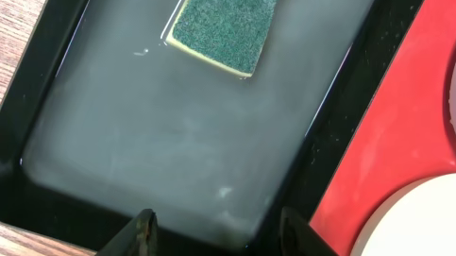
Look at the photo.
Q: Which side edge of the frame is the black tray at (153, 154) closest to: left or right?
A: Left.
Q: Suppose a fan blew on the black tray at (153, 154) from the side that faces away from the centre of the picture. Which way would it get pushed, right or left?
A: Right.
